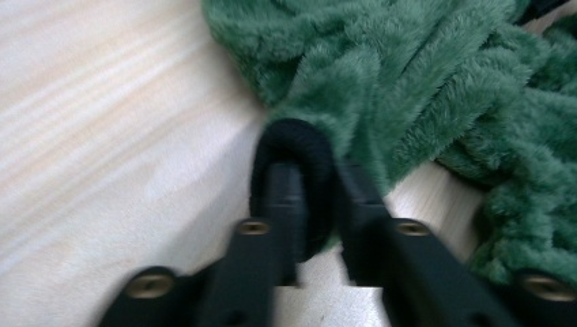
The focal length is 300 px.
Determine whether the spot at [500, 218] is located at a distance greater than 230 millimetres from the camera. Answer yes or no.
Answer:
no
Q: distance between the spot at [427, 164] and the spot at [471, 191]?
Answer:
approx. 25 millimetres
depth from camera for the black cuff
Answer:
approx. 93 millimetres
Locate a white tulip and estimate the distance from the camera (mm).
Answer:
no white tulip in view
